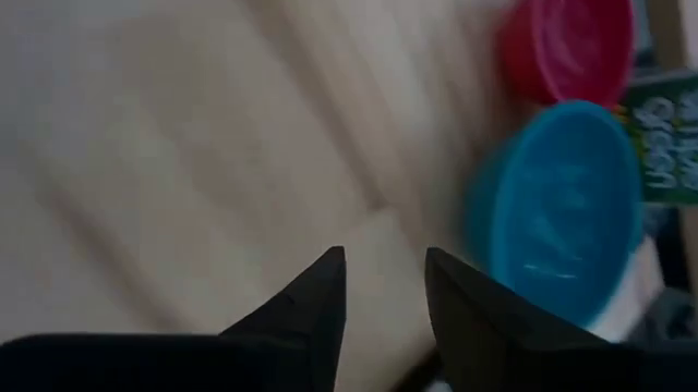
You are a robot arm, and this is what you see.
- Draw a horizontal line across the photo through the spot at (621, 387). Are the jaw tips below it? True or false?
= false
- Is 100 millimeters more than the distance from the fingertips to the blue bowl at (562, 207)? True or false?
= false
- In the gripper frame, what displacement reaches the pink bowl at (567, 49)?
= right by 157 millimeters; up by 68 millimeters; forward by 199 millimeters
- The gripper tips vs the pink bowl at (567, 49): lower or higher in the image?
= lower
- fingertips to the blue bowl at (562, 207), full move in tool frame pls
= right by 161 millimeters; down by 52 millimeters; forward by 170 millimeters
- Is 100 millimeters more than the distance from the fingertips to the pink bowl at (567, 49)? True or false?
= false
